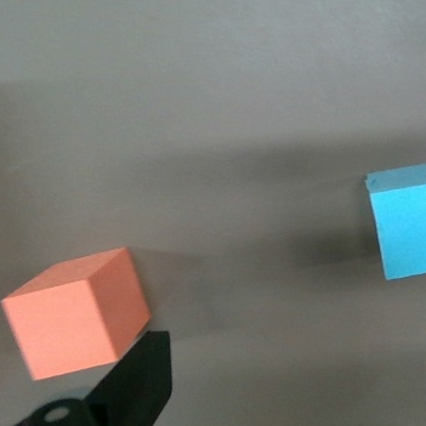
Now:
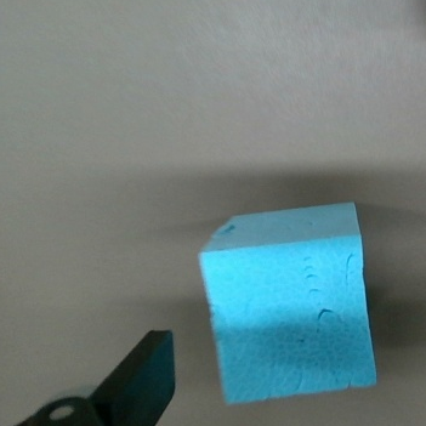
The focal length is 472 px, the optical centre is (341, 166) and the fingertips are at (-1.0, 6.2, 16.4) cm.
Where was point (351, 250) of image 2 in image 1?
out of view
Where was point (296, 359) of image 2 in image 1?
out of view
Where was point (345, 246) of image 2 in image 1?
out of view
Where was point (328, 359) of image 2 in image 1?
out of view
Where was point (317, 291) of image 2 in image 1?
out of view
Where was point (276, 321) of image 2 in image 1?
[414, 230]
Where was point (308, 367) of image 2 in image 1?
out of view
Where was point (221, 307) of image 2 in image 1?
[382, 224]
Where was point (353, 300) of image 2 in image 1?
out of view
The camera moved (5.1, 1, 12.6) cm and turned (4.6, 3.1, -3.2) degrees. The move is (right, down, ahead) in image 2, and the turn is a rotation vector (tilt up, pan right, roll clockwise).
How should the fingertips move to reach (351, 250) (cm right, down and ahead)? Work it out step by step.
Match in image 1: out of view, so can't triangulate
Depth by eye ≈ 16.9 cm
Right of the camera = (x - centre x) × depth / focal length = (351 - 341) × 16.9 / 472 = 0.4 cm
Down from the camera = (y - centre y) × depth / focal length = (250 - 166) × 16.9 / 472 = 3.0 cm
From the fingertips = (right, down, depth) - fingertips = (0.4, 3.0, 16.9) - (-1.0, 6.2, 16.4) = (1.4, -3.2, 0.5) cm
If I closed now, would that point be between the fingertips? no
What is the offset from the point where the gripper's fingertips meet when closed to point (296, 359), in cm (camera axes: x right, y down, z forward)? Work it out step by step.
Match in image 1: out of view, so can't triangulate
Depth by eye ≈ 17.3 cm
Right of the camera = (x - centre x) × depth / focal length = (296 - 341) × 17.3 / 472 = -1.6 cm
Down from the camera = (y - centre y) × depth / focal length = (359 - 166) × 17.3 / 472 = 7.1 cm
From the fingertips = (right, down, depth) - fingertips = (-1.6, 7.1, 17.3) - (-1.0, 6.2, 16.4) = (-0.6, 0.9, 0.9) cm
If I closed now, would that point be between the fingertips? maybe
